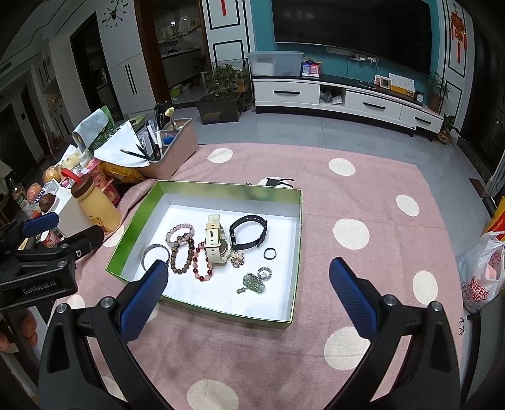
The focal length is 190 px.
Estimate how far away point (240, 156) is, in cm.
51.7
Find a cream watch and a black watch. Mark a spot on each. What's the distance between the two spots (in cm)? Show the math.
Cream watch: at (218, 249), depth ≈ 27.3 cm
Black watch: at (251, 218), depth ≈ 35.1 cm
Difference across the image ≈ 6.4 cm
Depth difference = 35.1 - 27.3 = 7.8 cm
Straight-line distance = √(difference across the image² + depth difference²) = √(6.4² + 7.8²) = 10.1 cm
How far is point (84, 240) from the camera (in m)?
0.11
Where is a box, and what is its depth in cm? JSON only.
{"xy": [172, 202], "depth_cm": 40.4}
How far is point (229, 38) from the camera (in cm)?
143.2
